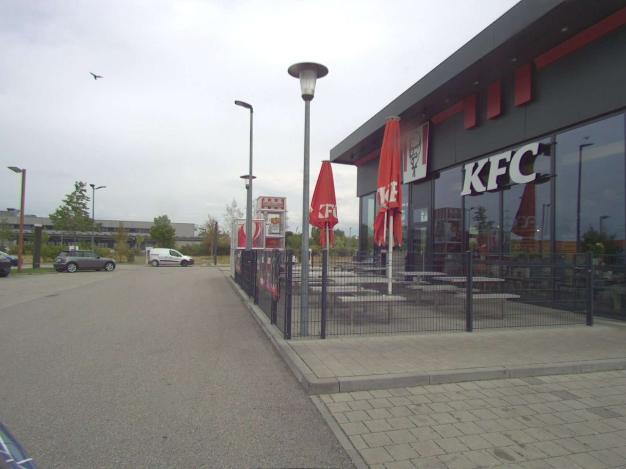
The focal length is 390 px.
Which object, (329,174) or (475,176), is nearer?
(475,176)

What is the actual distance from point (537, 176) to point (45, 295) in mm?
15281

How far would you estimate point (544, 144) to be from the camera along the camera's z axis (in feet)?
31.2

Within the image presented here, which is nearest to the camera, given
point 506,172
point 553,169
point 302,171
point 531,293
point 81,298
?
point 302,171

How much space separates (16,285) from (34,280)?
3.29 m

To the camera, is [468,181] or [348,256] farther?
[348,256]

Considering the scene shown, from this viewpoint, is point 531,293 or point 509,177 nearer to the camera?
point 509,177

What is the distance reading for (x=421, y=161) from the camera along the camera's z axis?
1447cm

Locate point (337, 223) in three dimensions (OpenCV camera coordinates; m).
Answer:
(0.83, -0.35, 13.14)

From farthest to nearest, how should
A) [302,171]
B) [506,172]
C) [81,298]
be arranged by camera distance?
[81,298] > [506,172] > [302,171]

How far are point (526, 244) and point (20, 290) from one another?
19.3 m

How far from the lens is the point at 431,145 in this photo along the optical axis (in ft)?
46.2

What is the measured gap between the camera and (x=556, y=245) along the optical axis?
9.19 meters

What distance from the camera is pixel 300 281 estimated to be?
5.88 meters

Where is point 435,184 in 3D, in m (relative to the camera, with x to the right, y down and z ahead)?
(4.46, -1.78, 14.32)

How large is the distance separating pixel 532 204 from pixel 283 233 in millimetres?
10359

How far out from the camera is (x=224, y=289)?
13.7 meters

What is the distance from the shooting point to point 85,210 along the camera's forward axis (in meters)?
28.5

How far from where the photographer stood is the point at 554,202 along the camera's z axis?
9.31 metres

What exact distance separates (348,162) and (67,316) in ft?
51.7

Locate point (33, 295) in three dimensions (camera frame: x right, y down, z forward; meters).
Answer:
(-9.43, 1.99, 12.92)

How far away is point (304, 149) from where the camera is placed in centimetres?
600

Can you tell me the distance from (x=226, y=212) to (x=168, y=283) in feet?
148
